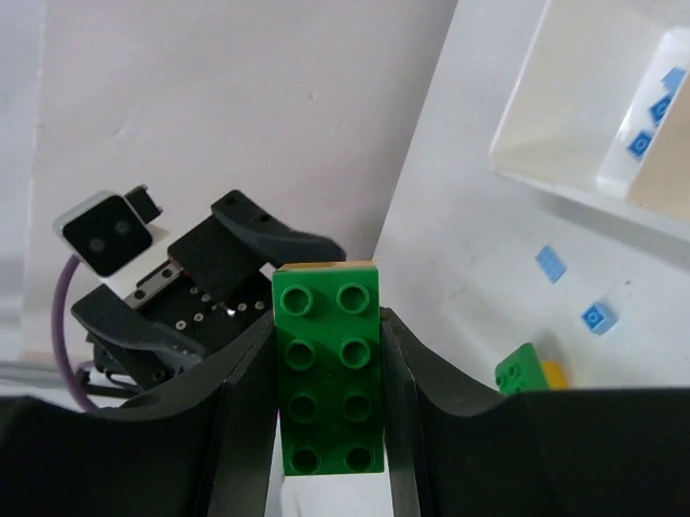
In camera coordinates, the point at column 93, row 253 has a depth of 10.2 inches.
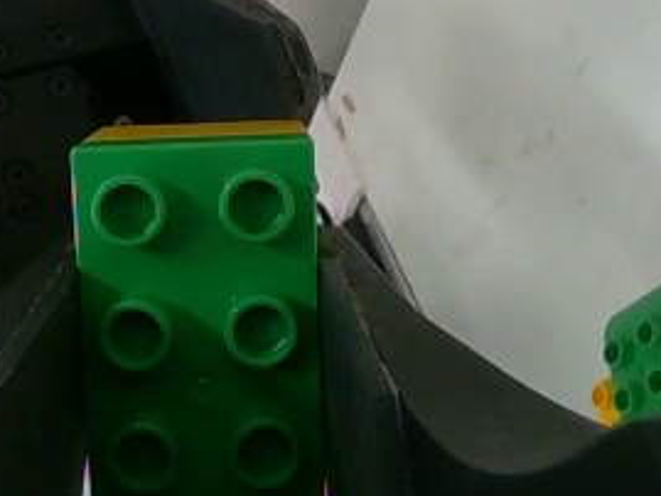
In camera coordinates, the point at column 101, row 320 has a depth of 5.0 inches.
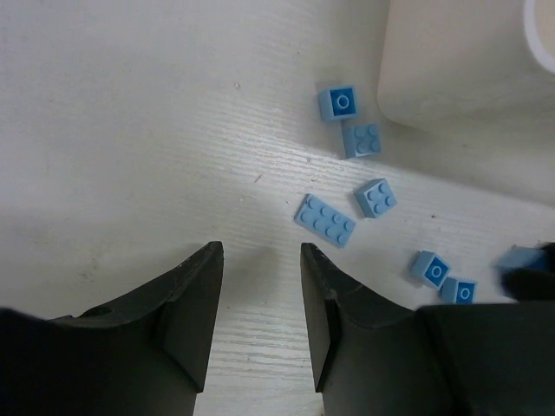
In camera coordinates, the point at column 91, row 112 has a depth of 5.6 inches.
